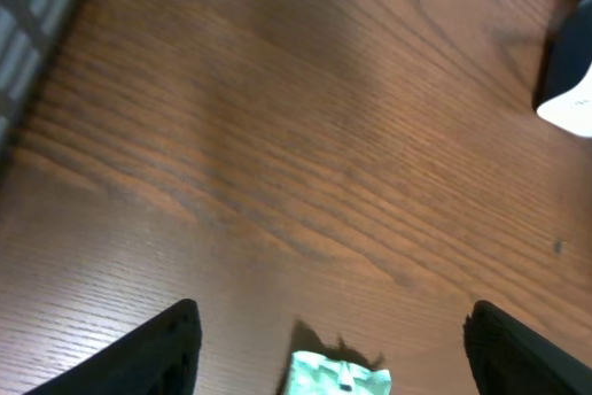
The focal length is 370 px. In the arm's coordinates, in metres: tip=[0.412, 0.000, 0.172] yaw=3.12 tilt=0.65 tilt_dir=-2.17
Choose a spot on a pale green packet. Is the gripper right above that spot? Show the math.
Pale green packet: at (321, 376)
Where the gripper would land: (231, 253)
Gap right in the picture ~ 0.061 m
Gap up in the picture ~ -0.086 m
Picture right, in the arm's axes = (cos(yaw), sin(yaw)) = (cos(3.12), sin(3.12)) = (-1.000, 0.022)
Picture up, in the arm's axes = (-sin(yaw), cos(yaw)) = (-0.022, -1.000)
Move = gap right * picture right + gap up * picture up = 0.061 * (-1.000, 0.022) + (-0.086) * (-0.022, -1.000) = (-0.059, 0.087) m
Goal = tip + move = (0.412, 0.000) + (-0.059, 0.087) = (0.353, 0.087) m
Length of the move = sqrt((-0.059)**2 + 0.087**2) = 0.105 m
Lined up (within 0.02 m)? 0.105 >= 0.02, so no
